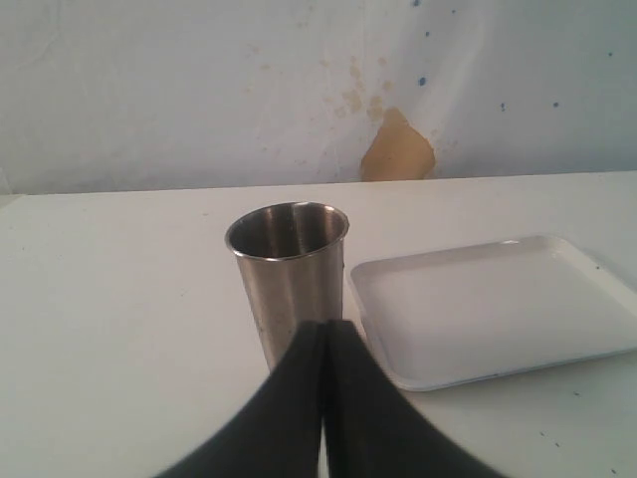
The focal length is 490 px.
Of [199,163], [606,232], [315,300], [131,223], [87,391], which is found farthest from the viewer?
[199,163]

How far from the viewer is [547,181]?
665 mm

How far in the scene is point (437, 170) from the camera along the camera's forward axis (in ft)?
2.404

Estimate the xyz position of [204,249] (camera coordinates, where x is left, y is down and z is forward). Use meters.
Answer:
(0.127, 0.037, 0.553)

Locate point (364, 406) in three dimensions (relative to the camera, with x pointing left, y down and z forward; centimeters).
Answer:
(-0.8, 3.0, 7.8)

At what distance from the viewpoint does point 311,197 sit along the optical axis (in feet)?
2.198

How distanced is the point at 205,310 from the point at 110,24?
0.419 metres

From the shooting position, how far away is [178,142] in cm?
71.9

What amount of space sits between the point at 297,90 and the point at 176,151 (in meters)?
0.201

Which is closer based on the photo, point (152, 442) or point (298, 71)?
point (152, 442)

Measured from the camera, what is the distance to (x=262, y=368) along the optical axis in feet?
1.241

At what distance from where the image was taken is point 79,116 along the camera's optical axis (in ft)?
2.298

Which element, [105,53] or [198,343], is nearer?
[198,343]

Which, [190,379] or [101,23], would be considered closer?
[190,379]

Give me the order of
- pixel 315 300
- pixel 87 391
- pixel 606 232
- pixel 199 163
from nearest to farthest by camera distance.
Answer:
pixel 315 300 < pixel 87 391 < pixel 606 232 < pixel 199 163

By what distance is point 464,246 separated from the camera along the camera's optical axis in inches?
19.73

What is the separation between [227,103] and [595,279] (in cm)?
50.0

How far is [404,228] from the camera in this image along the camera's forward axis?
22.43 inches

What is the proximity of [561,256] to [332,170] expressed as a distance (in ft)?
1.146

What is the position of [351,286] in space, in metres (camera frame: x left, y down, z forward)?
(-0.033, 0.064, 0.453)

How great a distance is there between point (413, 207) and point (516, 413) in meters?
0.326

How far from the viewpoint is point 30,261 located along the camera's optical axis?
55.3cm

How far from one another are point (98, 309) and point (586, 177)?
624 millimetres
